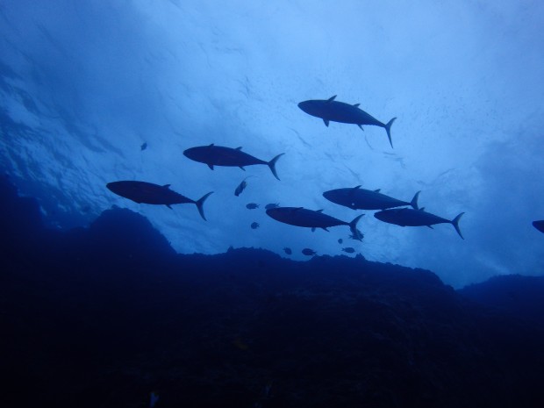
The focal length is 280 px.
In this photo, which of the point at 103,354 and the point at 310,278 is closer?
the point at 103,354

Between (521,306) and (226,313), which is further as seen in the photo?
(521,306)

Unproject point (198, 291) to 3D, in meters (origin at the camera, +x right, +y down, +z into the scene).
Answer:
(-2.83, 3.39, 10.80)

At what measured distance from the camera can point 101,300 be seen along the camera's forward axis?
1028 cm

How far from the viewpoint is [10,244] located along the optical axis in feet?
48.8

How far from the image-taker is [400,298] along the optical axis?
783 centimetres

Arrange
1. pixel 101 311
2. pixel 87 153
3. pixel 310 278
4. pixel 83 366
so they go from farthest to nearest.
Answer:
pixel 87 153 > pixel 310 278 > pixel 101 311 > pixel 83 366

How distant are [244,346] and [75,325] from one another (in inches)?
227

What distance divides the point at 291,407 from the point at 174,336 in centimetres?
486

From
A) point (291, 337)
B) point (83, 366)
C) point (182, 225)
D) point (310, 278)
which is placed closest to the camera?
point (291, 337)

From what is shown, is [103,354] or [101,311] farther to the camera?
[101,311]

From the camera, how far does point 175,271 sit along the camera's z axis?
14.6 m

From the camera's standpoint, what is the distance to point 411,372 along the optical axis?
4.70 meters

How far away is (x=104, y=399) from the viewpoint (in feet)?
15.3

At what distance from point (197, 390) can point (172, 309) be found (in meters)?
5.74

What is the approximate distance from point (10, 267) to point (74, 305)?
4.56m

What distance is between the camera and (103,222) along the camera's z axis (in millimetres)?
19625

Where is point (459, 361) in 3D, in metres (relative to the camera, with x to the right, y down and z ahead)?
(4.21, 3.55, 6.28)

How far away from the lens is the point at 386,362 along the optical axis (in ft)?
15.4

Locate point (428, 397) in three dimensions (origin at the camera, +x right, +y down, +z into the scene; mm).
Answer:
(2529, 3132, 4516)

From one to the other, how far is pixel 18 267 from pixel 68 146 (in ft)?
80.0

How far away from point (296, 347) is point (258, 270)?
28.9 ft

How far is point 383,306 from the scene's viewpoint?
628 cm
